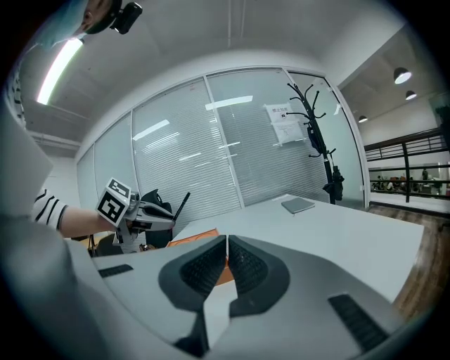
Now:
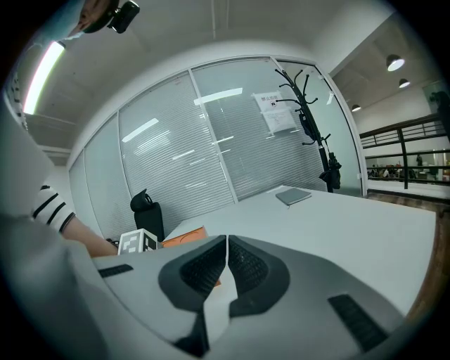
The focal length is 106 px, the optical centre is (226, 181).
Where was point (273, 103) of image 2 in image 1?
[283, 114]
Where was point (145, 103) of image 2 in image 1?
[159, 104]
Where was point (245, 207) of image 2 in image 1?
[251, 213]
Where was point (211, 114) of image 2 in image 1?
[223, 120]
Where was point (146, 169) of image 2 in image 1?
[156, 169]
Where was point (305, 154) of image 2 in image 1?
[311, 165]
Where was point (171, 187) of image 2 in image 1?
[180, 188]
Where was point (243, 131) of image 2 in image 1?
[253, 140]
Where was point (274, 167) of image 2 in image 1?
[280, 176]
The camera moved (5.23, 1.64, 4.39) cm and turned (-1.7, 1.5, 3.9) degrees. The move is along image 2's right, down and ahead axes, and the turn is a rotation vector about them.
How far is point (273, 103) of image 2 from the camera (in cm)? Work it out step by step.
Match in image 1: (283, 114)
Lens distortion: too large to triangulate
Depth ≈ 92.8 cm
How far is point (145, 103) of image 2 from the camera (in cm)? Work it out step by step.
Match in image 1: (159, 104)
Lens distortion: too large to triangulate
Depth ≈ 94.1 cm
